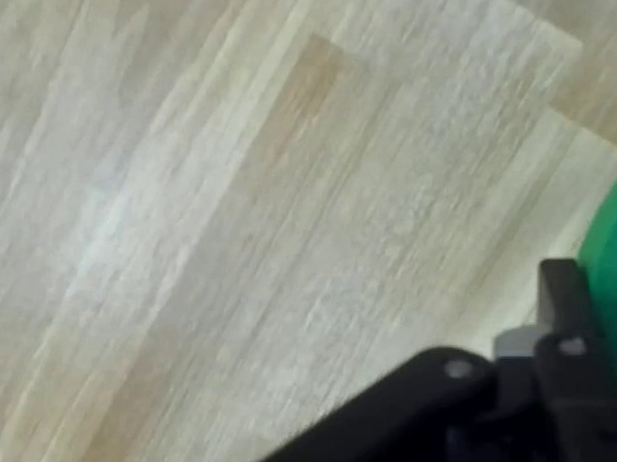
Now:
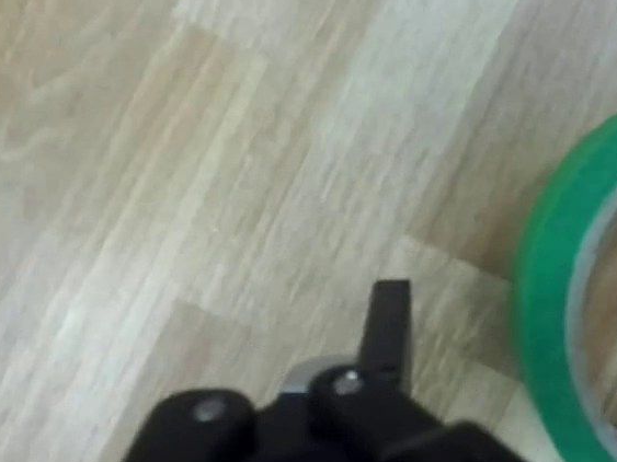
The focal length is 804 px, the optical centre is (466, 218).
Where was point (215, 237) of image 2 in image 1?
out of view
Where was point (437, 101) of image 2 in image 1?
out of view
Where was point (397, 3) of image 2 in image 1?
out of view
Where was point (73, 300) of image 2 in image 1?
[235, 26]
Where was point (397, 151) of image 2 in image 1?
out of view
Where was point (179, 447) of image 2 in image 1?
on the gripper
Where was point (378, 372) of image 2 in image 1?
on the gripper
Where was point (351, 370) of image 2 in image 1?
on the gripper
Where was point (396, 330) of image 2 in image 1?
on the gripper
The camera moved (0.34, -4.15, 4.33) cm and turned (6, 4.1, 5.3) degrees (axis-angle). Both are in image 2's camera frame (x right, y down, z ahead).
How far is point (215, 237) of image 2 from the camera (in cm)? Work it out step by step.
Match in image 1: out of view, so can't triangulate
Depth: about 17.9 cm
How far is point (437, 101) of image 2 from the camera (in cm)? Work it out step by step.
Match in image 1: out of view, so can't triangulate
Depth: about 17.8 cm
